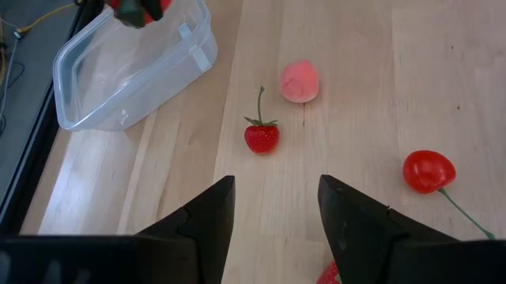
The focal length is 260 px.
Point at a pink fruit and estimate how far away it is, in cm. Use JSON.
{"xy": [300, 80], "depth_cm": 19.1}
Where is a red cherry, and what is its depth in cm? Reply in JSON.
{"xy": [429, 171], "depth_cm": 14.4}
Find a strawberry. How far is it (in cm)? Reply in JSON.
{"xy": [262, 138], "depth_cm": 19.5}
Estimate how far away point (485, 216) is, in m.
0.143
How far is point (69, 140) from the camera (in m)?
0.306
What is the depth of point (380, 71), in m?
0.193
